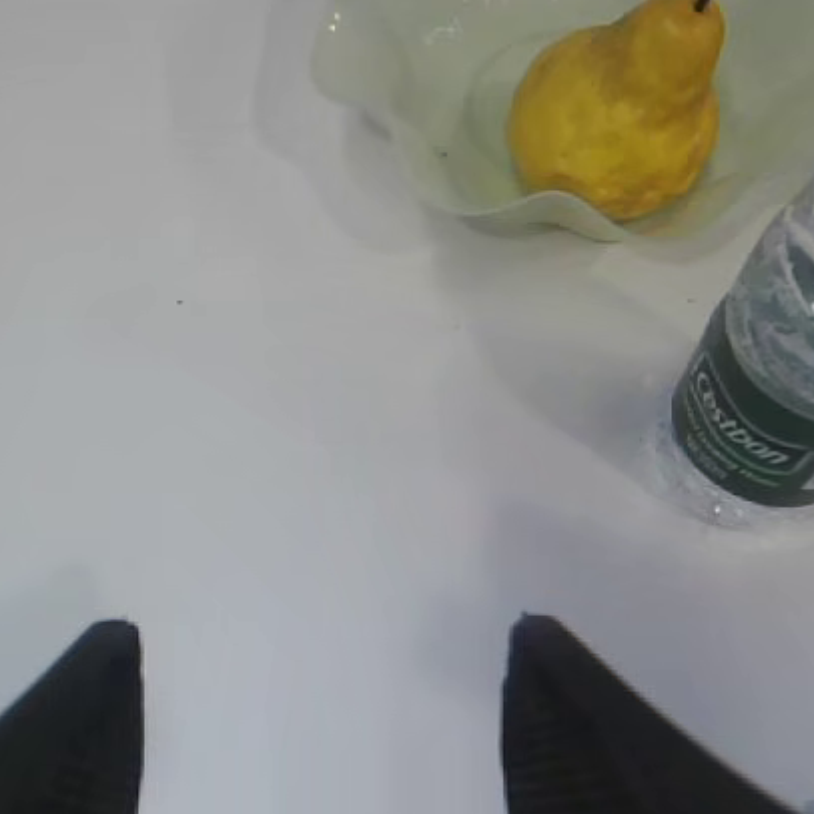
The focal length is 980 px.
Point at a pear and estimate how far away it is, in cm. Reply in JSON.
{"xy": [622, 105], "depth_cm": 33.4}
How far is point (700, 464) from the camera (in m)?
0.303
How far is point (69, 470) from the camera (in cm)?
35.5
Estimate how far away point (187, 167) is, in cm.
41.5
